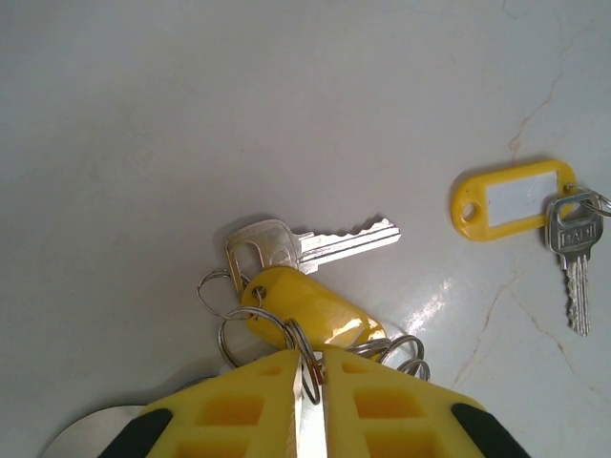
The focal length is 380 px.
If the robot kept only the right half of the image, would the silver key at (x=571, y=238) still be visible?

Yes.

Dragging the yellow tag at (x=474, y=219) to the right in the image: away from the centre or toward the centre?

Away from the centre.

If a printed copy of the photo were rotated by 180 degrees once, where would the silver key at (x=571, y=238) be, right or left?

Left.

